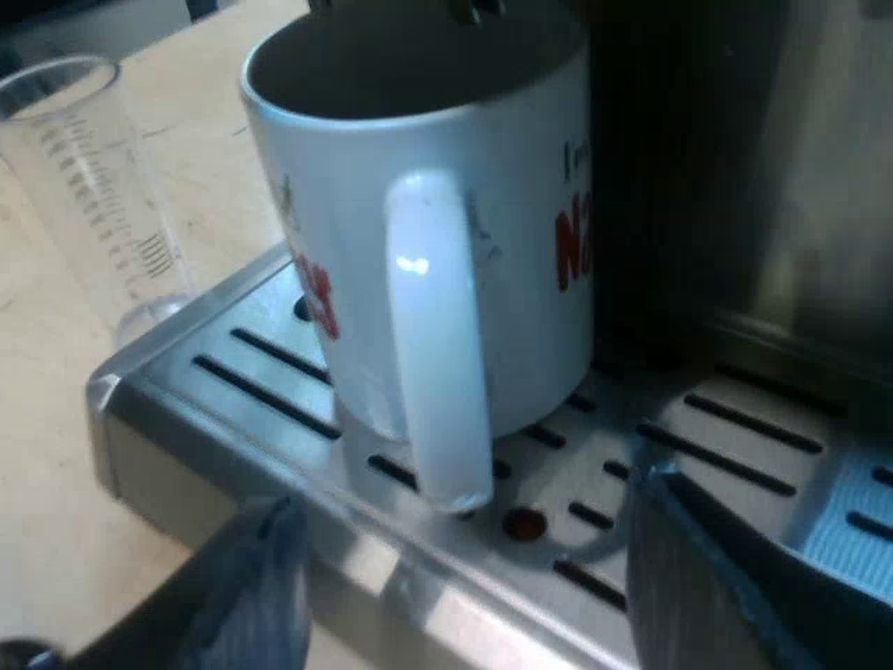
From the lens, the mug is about 17 centimetres away.
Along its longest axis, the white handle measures 7 centimetres.
